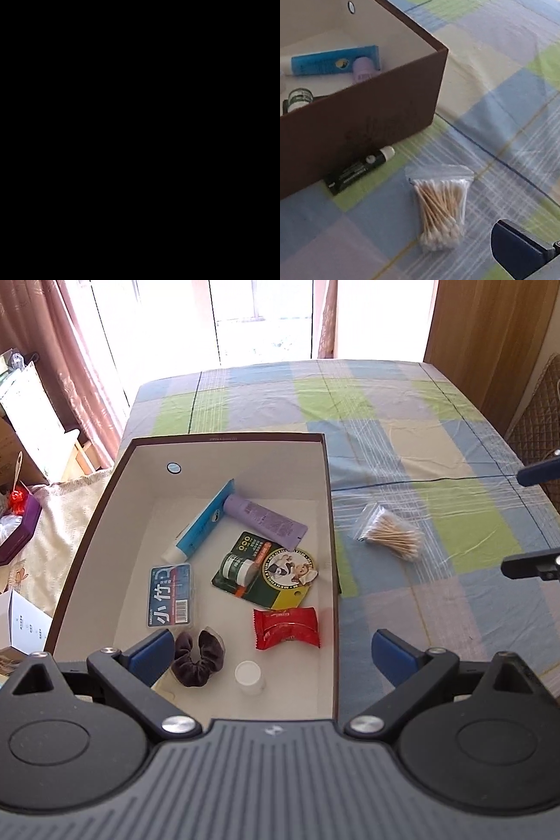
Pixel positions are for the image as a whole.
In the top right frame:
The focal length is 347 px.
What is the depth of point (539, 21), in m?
0.570
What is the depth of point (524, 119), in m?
0.429
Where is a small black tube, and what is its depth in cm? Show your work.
Position in the image: (359, 169)
Edge pixels: (328, 188), (393, 148)
Apparent span = √((393 − 328)² + (188 − 148)²) = 76 px
Physical span ≈ 8.5 cm
Depth = focal length × physical span / apparent span = 347 × 8.5 / 76 = 38.8 cm
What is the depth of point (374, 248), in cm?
32.7
